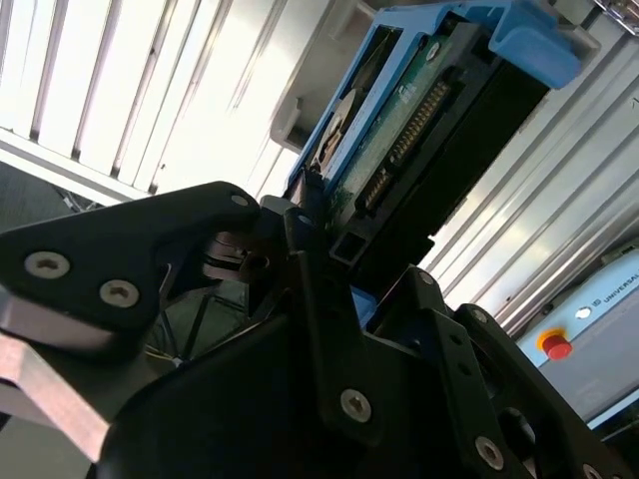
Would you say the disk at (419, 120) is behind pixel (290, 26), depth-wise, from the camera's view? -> nope
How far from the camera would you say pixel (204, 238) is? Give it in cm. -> 9.8
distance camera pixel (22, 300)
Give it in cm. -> 5.9
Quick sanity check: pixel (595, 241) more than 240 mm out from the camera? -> yep
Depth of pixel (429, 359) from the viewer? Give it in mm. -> 92
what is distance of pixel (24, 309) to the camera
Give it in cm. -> 5.9
